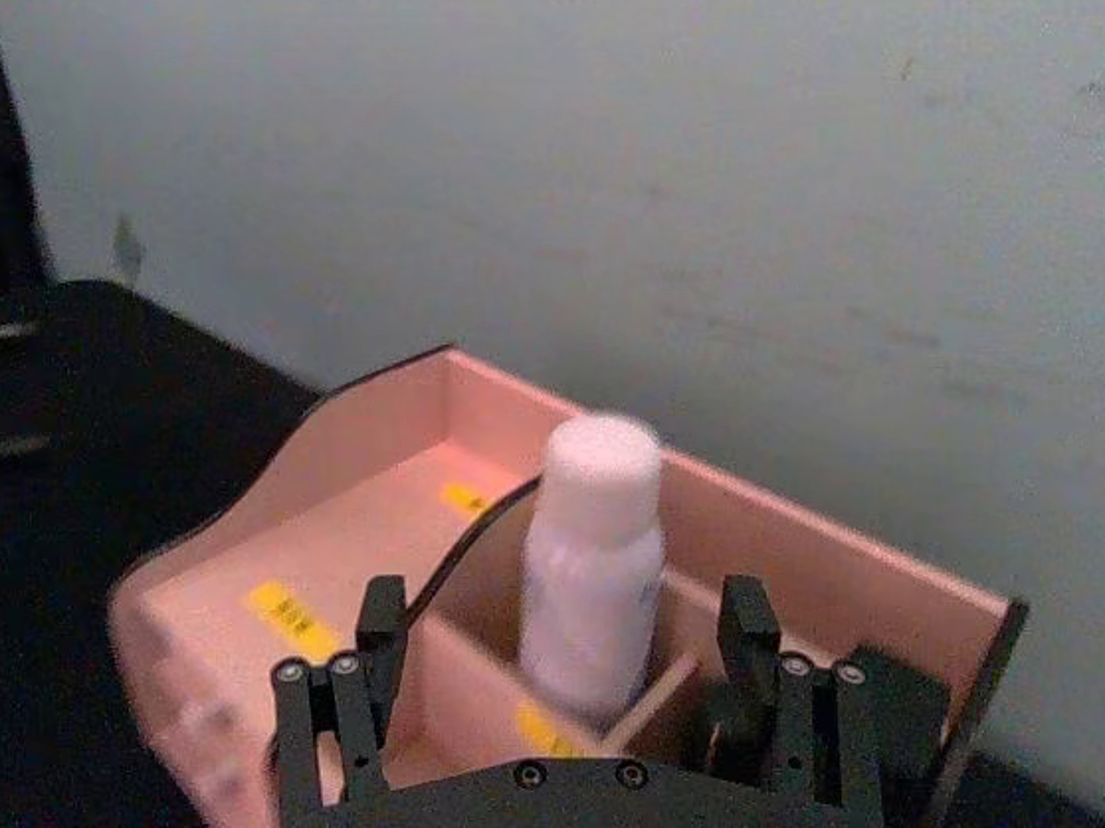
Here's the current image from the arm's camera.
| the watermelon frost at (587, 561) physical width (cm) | 4 |
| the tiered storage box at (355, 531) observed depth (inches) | 14 |
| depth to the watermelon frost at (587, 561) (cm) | 23 |
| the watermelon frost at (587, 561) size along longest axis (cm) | 10 |
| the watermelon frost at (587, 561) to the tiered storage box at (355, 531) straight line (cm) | 16 |
